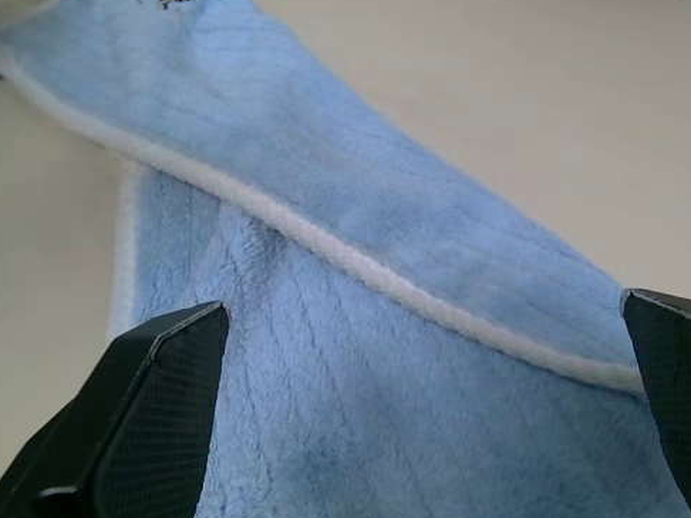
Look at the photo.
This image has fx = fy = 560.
Which of the cloth at (x=393, y=416) and the surface at (x=333, y=81) is the camera farther from? Return JSON.

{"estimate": "surface at (x=333, y=81)"}

How far away from the viewer does the surface at (x=381, y=400) sit? Measure in centimetres. A rough figure will do. Return JSON.

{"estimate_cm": 15}

How far away from the viewer does the surface at (x=394, y=299) sit? Measure in centimetres. A rough figure will do. Return JSON.

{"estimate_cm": 17}

The surface at (x=417, y=439) is how far from the camera? Measure in centimetres. A rough figure will do. Return JSON.

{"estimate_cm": 14}

how far between the surface at (x=394, y=299) and the cloth at (x=393, y=416)
Measure in centimetres. A rough figure will do. Return JSON.

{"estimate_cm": 4}

How much distance separates the camera from the surface at (x=485, y=231)? Measure in centimetres. A rough figure will do. Return JSON.

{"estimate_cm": 19}

